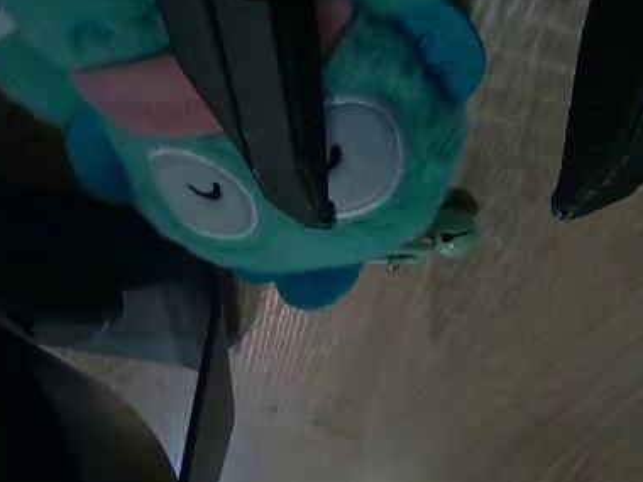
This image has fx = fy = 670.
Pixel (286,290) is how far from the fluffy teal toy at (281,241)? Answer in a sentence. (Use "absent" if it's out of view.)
They're about 0.9 inches apart.

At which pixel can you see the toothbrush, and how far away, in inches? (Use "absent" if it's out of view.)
absent

